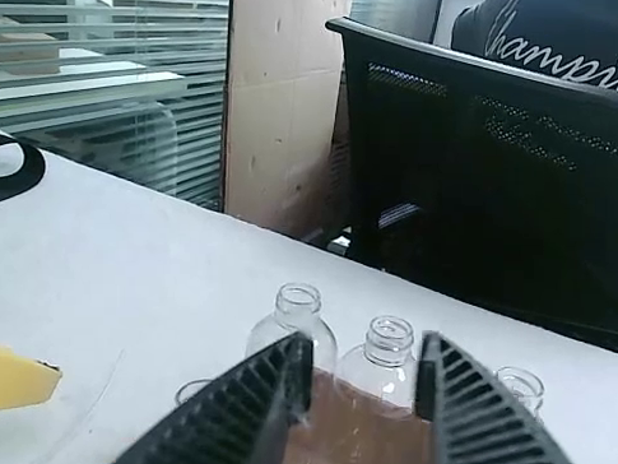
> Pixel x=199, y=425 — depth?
It's roughly 10.0 cm from the lens.
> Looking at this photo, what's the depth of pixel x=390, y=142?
Pixel x=390, y=142 sits about 64.0 cm away.
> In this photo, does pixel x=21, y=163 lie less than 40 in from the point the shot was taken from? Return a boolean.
true
